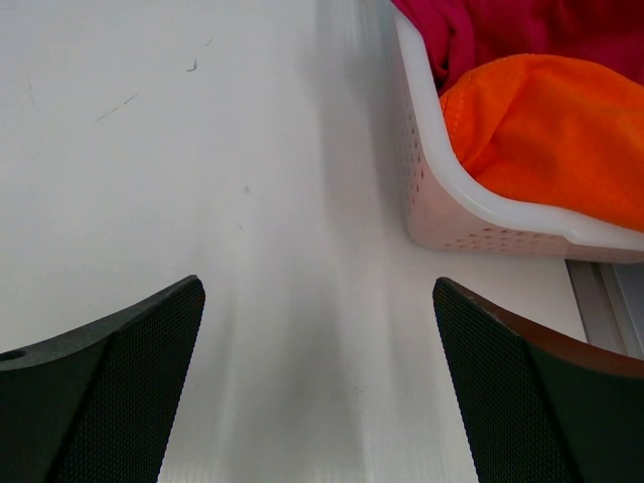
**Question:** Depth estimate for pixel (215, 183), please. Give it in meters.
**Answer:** 0.260 m from the camera.

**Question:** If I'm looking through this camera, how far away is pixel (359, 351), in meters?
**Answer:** Estimated at 0.228 m.

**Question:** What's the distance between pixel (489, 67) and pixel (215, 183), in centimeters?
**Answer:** About 17.4 cm.

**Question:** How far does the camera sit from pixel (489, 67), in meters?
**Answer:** It's about 0.191 m away.

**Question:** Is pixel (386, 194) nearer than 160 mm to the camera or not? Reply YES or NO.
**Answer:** NO

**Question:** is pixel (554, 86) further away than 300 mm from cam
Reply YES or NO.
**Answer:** NO

